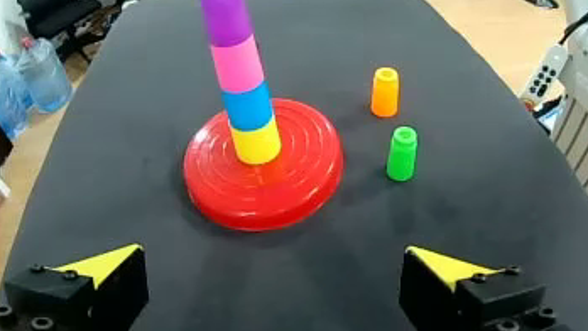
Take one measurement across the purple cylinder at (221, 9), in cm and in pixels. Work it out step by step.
Real size ≈ 3.2 cm
Opposite edges: (203, 14), (244, 4)
Size in the image = √((244 − 203)² + (14 − 4)²) = 42 px
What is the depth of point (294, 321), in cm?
25.7
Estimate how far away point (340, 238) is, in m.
0.309
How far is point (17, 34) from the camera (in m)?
2.239
